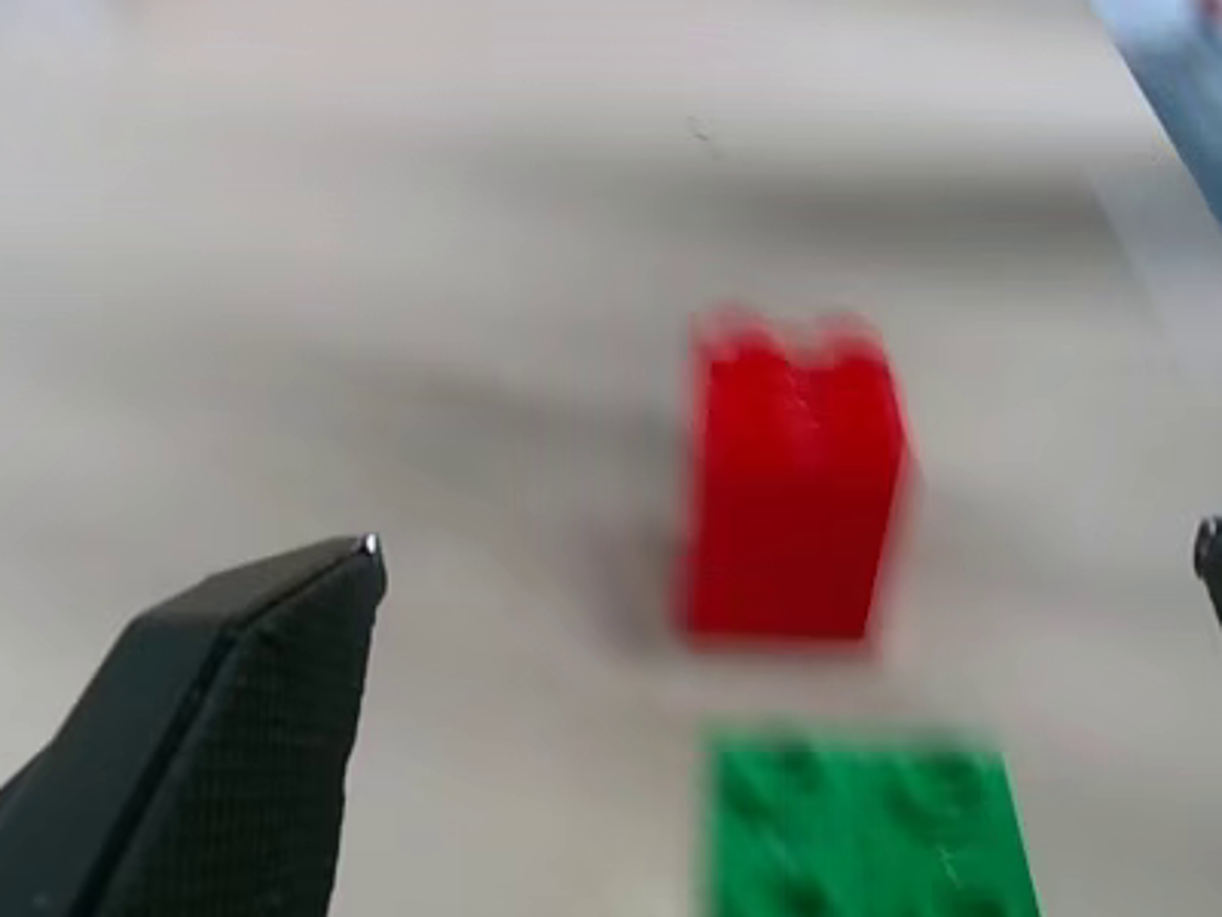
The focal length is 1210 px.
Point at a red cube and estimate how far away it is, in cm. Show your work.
Location: (798, 423)
Edges: (783, 639), (804, 346)
Size in pixels = √((804 − 783)² + (639 − 346)²) = 294 px
Actual size ≈ 4.5 cm
Distance from the camera = focal length × actual size / size in pixels = 1210 × 4.5 / 294 = 18.5 cm
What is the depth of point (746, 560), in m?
0.18
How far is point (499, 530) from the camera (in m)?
0.21
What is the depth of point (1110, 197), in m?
0.35
